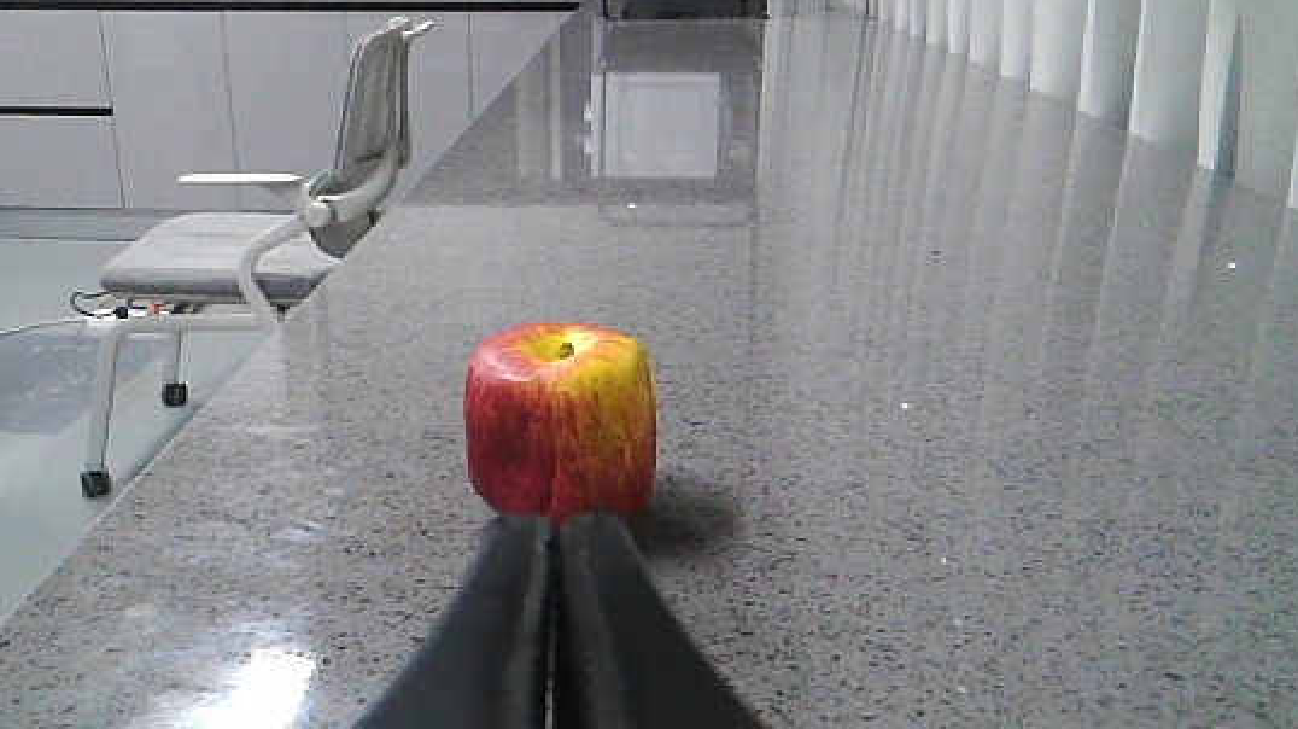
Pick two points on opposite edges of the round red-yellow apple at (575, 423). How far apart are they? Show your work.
True size ~ 6.4 cm
Opposite edges: (464, 423), (657, 423)
Apparent size = 657 - 464 = 193 px
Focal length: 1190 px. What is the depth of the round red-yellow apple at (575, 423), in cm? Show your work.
Depth = focal length * true size / apparent size = 1190 * 6.4 / 193 = 39.5 cm
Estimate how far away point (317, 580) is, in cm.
37.9
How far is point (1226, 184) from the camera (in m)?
0.93
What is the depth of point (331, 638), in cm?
34.9
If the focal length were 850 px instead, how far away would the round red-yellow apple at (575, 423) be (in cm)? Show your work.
Depth = focal length * true size / apparent size = 850 * 6.4 / 193 = 28.2 cm
